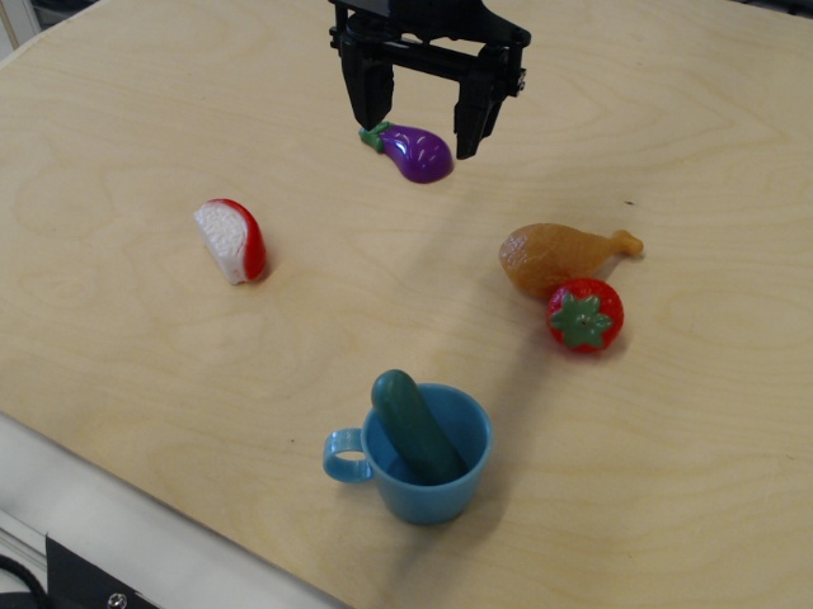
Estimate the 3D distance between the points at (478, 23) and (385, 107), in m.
0.081
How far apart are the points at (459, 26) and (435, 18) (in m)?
0.013
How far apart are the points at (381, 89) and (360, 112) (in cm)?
1.8
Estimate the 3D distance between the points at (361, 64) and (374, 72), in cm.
2.2
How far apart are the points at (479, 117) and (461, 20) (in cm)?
4.4
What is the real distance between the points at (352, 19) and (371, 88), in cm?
3.4
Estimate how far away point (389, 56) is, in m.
0.378
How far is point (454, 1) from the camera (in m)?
0.350
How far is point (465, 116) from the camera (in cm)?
37.0
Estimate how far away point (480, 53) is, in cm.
35.6
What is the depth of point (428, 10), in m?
0.343
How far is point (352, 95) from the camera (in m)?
0.394
